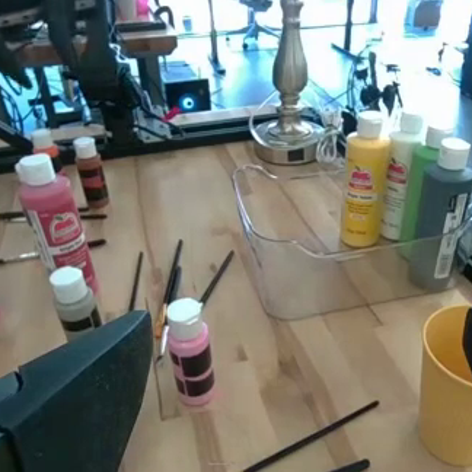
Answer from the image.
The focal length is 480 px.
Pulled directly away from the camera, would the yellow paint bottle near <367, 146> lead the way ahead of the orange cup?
yes
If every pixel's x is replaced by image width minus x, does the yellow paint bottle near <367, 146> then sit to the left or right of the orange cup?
right
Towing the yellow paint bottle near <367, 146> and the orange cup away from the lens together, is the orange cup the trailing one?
yes
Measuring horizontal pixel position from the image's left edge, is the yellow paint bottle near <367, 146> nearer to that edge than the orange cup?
yes
